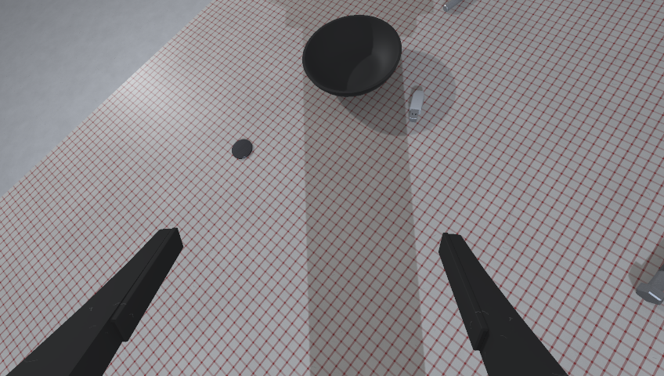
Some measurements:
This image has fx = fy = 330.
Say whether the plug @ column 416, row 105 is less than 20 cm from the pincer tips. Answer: No.
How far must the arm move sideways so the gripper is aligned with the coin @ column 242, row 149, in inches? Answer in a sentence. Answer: The side-to-side move that centers the gripper on the coin @ column 242, row 149 is 4.1 in left.
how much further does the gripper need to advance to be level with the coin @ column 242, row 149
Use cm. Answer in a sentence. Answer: For the fingertips to be even with the coin @ column 242, row 149, the arm must advance 25.7 cm.
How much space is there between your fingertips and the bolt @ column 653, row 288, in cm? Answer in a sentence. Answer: The gap from the gripper tips to the bolt @ column 653, row 288 is around 29.8 cm.
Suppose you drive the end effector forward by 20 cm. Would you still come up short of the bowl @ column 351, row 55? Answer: Yes.
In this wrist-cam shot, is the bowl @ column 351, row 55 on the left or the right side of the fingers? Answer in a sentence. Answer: In this image, the bowl @ column 351, row 55 sits on the gripper's right.
